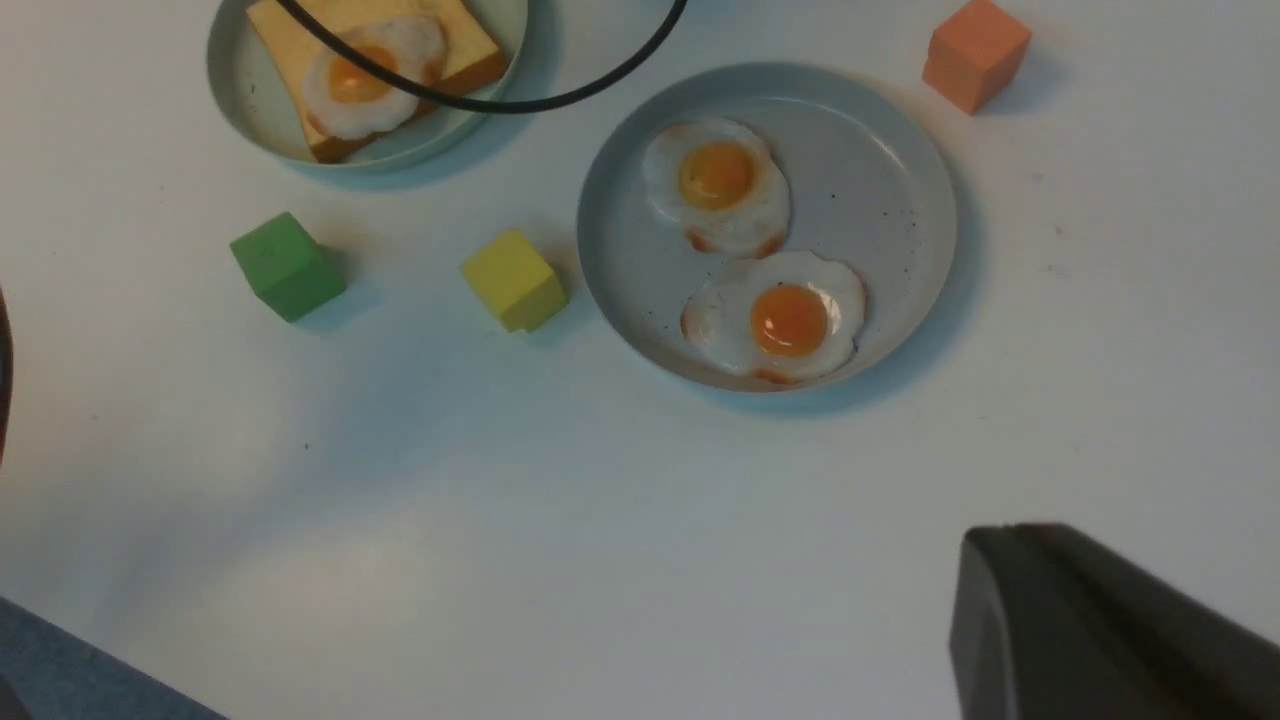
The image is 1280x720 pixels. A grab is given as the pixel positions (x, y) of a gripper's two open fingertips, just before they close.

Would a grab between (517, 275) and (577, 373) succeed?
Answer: No

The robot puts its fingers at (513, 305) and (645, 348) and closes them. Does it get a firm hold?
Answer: No

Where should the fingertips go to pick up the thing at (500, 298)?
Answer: [[473, 328], [564, 261]]

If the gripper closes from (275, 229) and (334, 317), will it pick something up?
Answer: Yes

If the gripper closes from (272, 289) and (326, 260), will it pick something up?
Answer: No

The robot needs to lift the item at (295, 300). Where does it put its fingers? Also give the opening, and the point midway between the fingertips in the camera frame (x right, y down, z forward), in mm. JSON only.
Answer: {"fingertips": [[248, 304], [348, 246]], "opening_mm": 58, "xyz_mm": [-187, -53, 473]}

